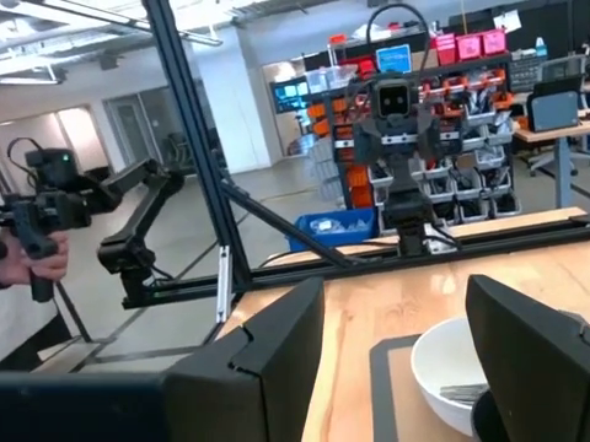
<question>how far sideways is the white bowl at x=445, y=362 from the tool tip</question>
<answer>right by 9.3 cm</answer>
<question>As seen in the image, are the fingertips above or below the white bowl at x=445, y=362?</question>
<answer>above</answer>
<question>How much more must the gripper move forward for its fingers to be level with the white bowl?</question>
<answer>27.9 cm</answer>
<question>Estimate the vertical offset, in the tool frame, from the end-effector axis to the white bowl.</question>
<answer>down by 25.7 cm</answer>
